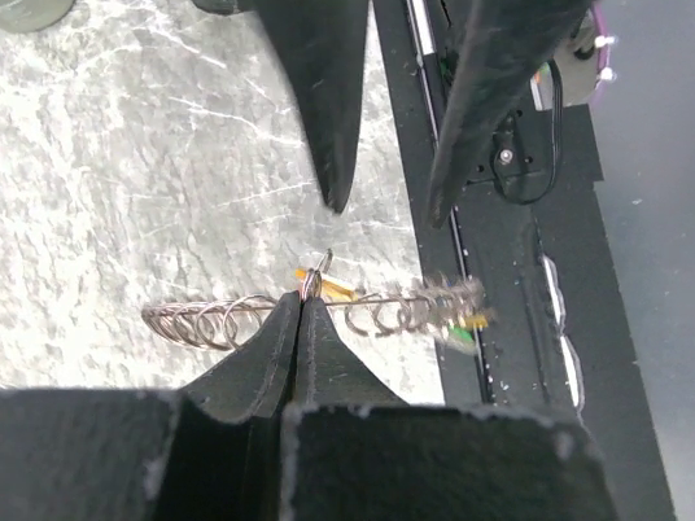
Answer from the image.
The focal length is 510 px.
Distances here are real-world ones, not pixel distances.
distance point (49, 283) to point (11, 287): 1.4 in
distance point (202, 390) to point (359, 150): 14.7 in
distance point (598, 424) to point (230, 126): 15.3 in
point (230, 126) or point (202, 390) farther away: point (230, 126)
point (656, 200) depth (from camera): 16.5 in
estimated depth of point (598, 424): 16.0 in
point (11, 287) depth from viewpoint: 17.1 in
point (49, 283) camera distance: 17.1 in
